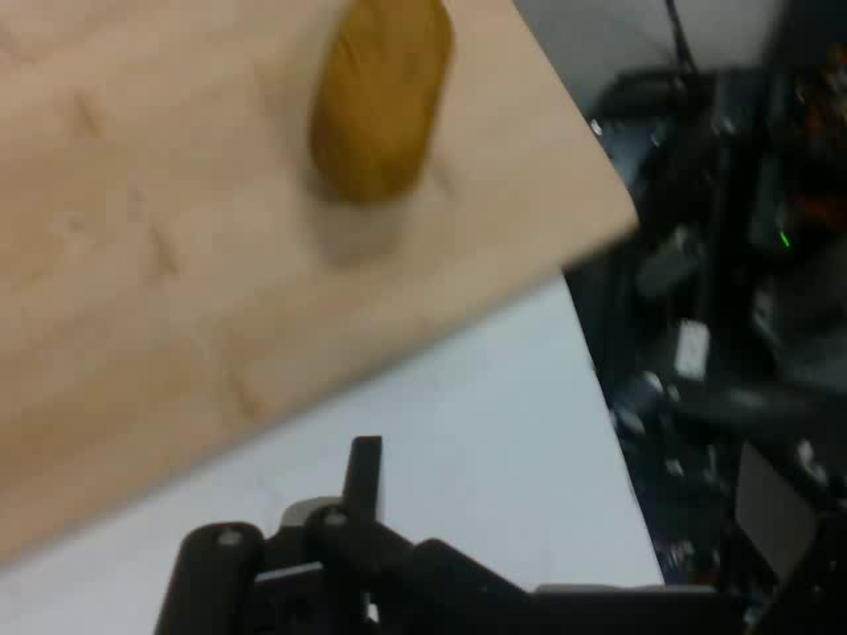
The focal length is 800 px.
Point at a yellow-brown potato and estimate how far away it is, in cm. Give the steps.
Pixel: (380, 89)
Opposite edges: (320, 83), (435, 110)
Size in the image = √((435 - 320)² + (110 - 83)²) = 118 px
True size ≈ 4.4 cm
Depth = focal length · true size / size in the image = 800 · 4.4 / 118 = 29.8 cm
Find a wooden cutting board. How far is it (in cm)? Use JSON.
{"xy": [192, 294], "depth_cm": 33.9}
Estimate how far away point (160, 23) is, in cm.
36.4
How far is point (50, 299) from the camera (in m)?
0.33
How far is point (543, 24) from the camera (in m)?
1.03
